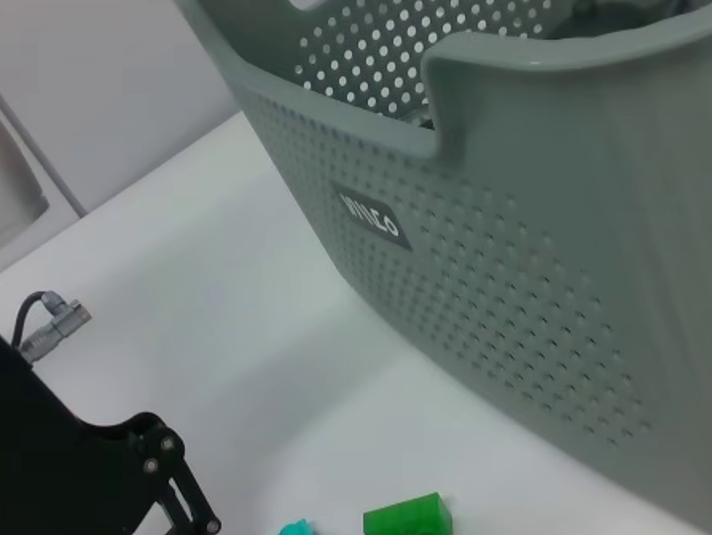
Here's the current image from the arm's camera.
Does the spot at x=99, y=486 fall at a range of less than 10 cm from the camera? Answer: no
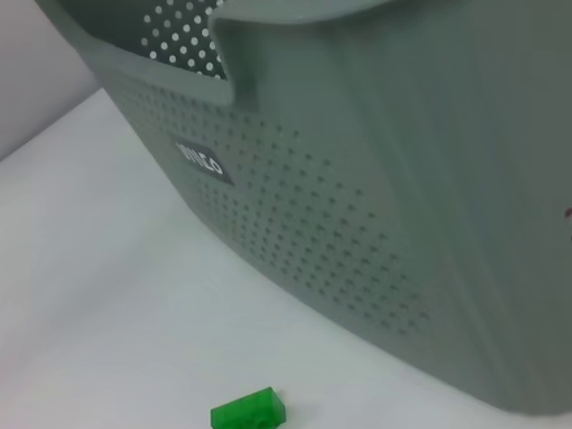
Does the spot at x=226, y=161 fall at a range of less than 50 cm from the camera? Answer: yes
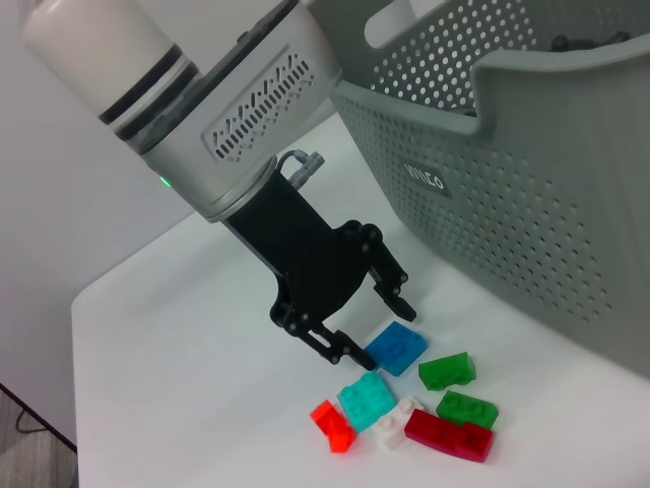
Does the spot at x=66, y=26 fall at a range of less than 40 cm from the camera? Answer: yes
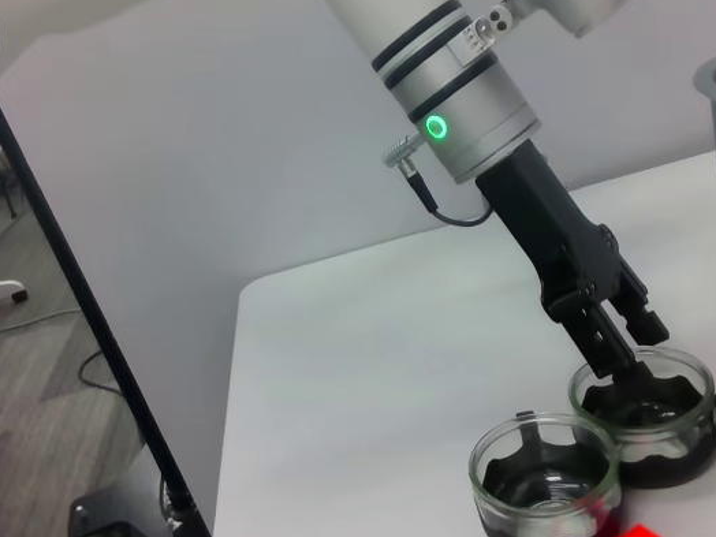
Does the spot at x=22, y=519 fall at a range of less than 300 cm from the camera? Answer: yes
